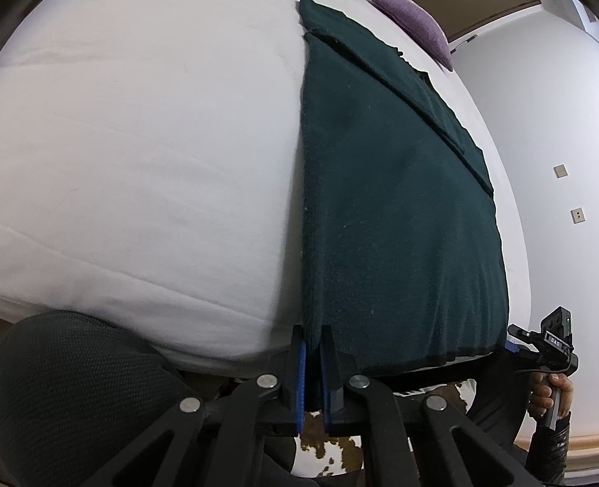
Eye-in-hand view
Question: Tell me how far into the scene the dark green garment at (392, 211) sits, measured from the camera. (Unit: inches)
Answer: Estimated at 7.4 in.

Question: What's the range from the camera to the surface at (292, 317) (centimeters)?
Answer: The depth is 13.3 cm.

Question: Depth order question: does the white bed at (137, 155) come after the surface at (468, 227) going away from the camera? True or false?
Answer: False.

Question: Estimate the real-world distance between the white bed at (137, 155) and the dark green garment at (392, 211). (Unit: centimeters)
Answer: approx 17.7 cm

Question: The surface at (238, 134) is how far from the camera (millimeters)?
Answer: Approximately 131 mm.

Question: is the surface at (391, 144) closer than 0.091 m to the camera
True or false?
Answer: False.

